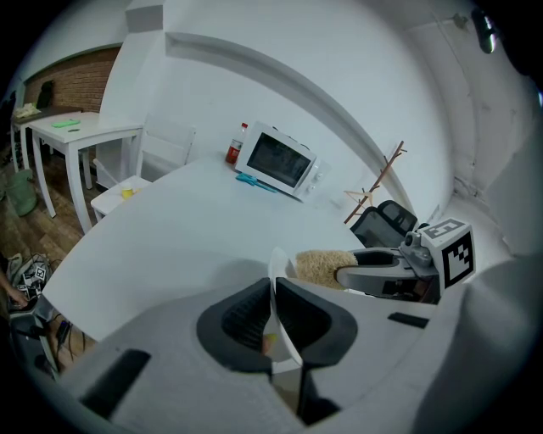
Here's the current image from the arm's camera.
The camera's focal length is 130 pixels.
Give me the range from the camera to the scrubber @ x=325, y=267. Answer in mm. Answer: About 158 mm.
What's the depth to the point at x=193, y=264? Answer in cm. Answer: Maybe 15.8 cm.
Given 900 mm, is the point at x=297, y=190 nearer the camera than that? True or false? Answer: True.
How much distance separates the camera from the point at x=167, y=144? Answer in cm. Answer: Depth: 58.0 cm.
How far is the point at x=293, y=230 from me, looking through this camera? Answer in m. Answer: 0.386 m or so.
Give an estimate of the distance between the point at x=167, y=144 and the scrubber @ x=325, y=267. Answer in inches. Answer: They're about 37.2 in apart.
